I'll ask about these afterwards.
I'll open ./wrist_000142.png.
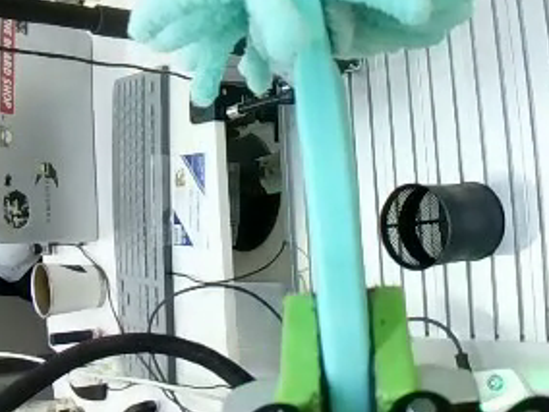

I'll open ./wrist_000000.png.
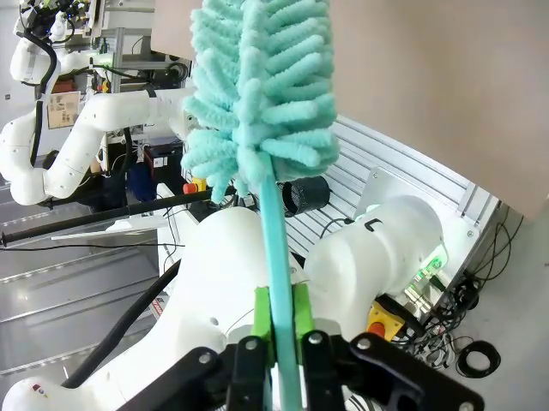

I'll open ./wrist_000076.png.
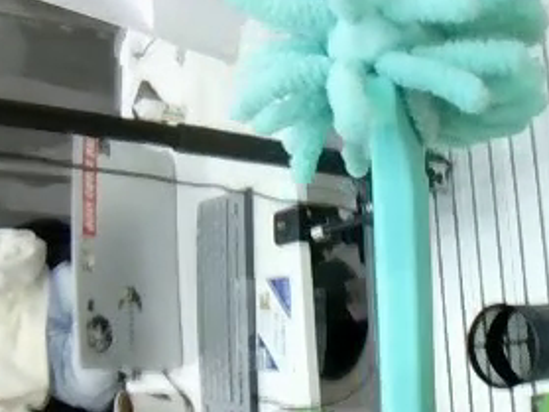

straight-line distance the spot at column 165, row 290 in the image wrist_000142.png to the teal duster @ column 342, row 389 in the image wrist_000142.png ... 76.4 cm
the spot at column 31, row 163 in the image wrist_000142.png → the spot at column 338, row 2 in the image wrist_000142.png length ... 86.8 cm
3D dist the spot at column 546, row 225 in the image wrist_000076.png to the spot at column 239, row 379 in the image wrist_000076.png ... 46.1 cm
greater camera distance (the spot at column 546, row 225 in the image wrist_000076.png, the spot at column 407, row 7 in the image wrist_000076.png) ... The spot at column 546, row 225 in the image wrist_000076.png
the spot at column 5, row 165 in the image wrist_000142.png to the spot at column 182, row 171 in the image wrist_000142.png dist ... 25.3 cm
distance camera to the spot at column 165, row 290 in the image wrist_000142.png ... 86.7 cm
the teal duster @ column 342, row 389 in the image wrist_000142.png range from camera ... 12.1 cm
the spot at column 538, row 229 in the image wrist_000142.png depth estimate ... 52.5 cm
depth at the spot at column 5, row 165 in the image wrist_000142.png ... 89.9 cm
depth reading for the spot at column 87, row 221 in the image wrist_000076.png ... 95.2 cm
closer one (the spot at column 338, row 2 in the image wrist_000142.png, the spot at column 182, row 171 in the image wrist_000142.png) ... The spot at column 338, row 2 in the image wrist_000142.png
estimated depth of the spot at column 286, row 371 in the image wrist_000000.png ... 11.5 cm
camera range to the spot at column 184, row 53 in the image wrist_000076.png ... 110.8 cm
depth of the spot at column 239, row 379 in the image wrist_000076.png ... 88.9 cm
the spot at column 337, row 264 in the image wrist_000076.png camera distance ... 80.1 cm
